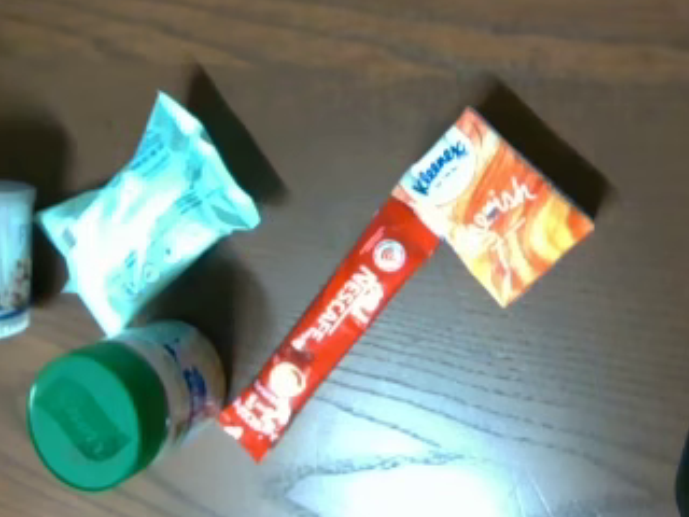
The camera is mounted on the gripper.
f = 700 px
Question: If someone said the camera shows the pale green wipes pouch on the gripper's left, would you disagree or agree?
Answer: agree

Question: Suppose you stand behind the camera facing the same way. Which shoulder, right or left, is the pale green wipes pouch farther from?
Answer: right

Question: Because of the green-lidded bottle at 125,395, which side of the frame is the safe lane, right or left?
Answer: right

